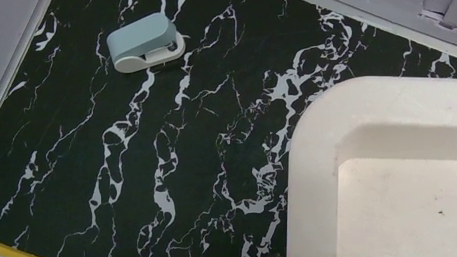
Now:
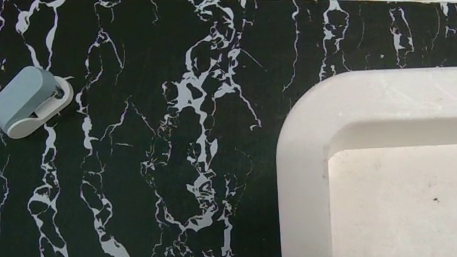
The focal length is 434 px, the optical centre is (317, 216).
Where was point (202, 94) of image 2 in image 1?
[298, 93]
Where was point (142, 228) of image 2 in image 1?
[197, 192]
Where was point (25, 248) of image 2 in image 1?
[85, 171]
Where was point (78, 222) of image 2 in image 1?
[142, 165]
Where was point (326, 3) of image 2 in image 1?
[438, 54]
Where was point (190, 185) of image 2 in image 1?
[256, 170]
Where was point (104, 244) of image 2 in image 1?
[157, 194]
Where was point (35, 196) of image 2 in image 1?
[113, 128]
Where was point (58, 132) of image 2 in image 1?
[157, 79]
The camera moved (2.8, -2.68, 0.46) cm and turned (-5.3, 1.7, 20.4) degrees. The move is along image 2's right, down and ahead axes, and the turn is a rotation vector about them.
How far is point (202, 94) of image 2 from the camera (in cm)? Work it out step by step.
In image 1: (298, 93)
Lens distortion: small
Without the rotation = (298, 93) rotated by (5.3, -1.7, -20.4) degrees = (234, 66)
Parallax in x = 234 - 202 = 32 px
Pixels from centre = 234 - 317 = -83 px
Depth = (focal length · move right - pixels from centre · move ahead) / parallax = (434 · 2.8 - (-83) · 0.46) / 32 = (1215.2 - (-38.18)) / 32 = 1253.38 / 32 = 39.2 cm
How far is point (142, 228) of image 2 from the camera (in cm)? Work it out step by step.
In image 1: (197, 192)
Lens distortion: small
Without the rotation = (197, 192) rotated by (5.3, -1.7, -20.4) degrees = (175, 198)
Parallax in x = 175 - 142 = 33 px
Pixels from centre = 175 - 317 = -142 px
Depth = (focal length · move right - pixels from centre · move ahead) / parallax = (434 · 2.8 - (-142) · 0.46) / 33 = (1215.2 - (-65.32)) / 33 = 1280.52 / 33 = 38.8 cm
